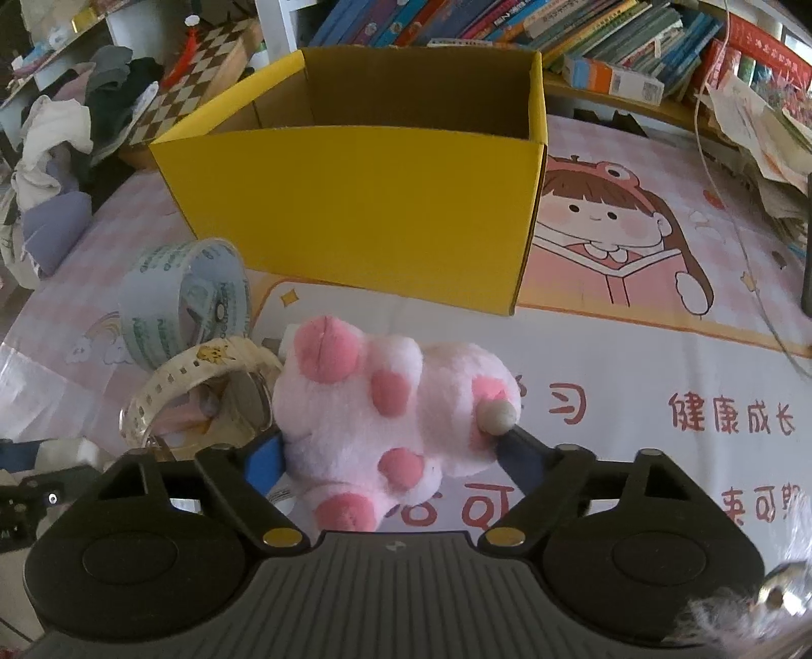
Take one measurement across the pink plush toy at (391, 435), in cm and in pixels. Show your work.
Actual size ≈ 7.5 cm
Edge pixels: (274, 412), (494, 455)
Apparent size = √((494 − 274)² + (455 − 412)²) = 224 px
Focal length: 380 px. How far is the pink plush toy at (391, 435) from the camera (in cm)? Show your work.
Depth = focal length × actual size ÷ apparent size = 380 × 7.5 ÷ 224 = 12.7 cm
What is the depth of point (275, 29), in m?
0.38
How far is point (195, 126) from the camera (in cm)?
22.3
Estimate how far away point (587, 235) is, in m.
0.27
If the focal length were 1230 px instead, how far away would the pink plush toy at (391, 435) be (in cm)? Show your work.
Depth = focal length × actual size ÷ apparent size = 1230 × 7.5 ÷ 224 = 41.2 cm
